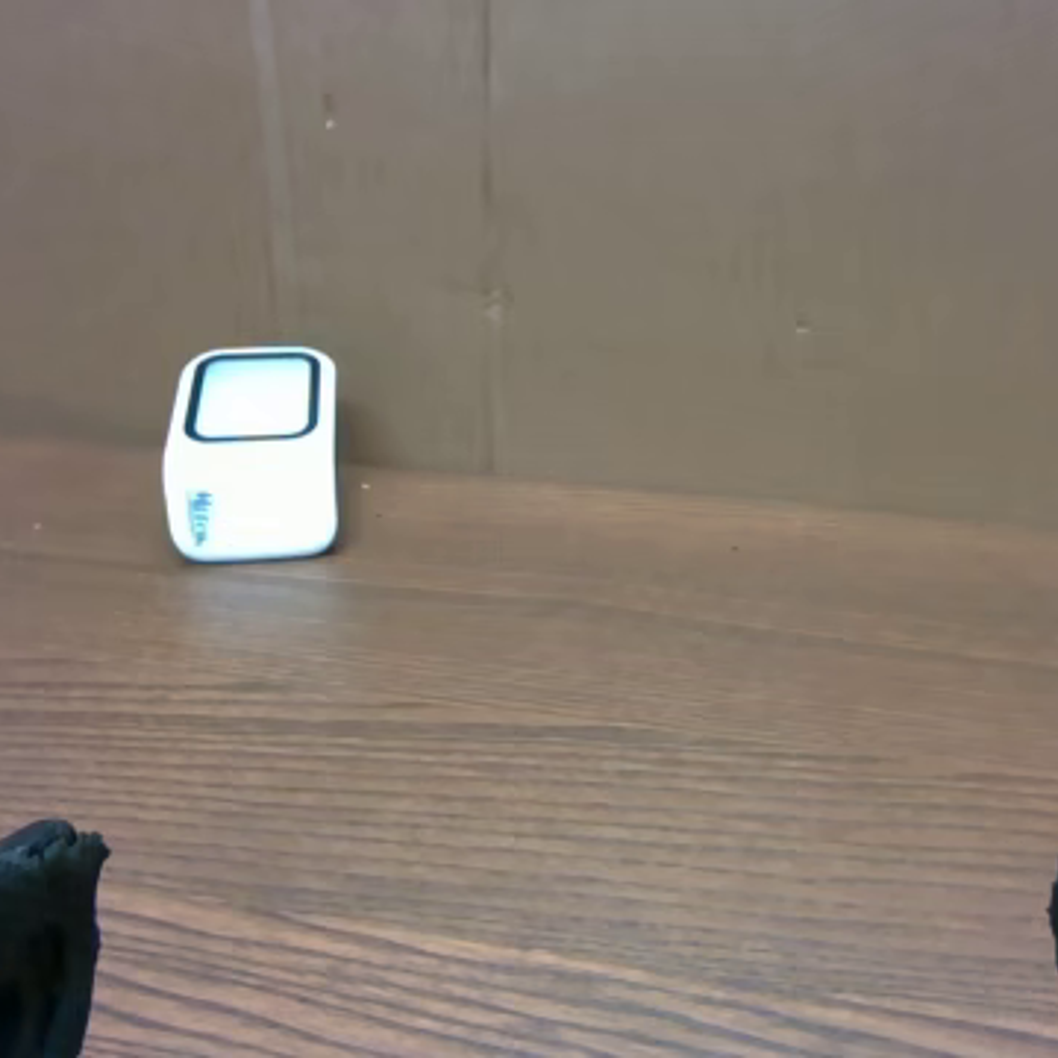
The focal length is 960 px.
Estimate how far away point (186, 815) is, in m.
0.354
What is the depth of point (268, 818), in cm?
35.4
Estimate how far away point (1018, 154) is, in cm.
52.0
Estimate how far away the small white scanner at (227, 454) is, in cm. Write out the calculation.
Actual size ≈ 8.8 cm
Edge pixels: (165, 456), (333, 452)
Size in pixels = √((333 − 165)² + (456 − 452)²) = 168 px
Distance = focal length × actual size ÷ size in pixels = 960 × 8.8 ÷ 168 = 50.3 cm
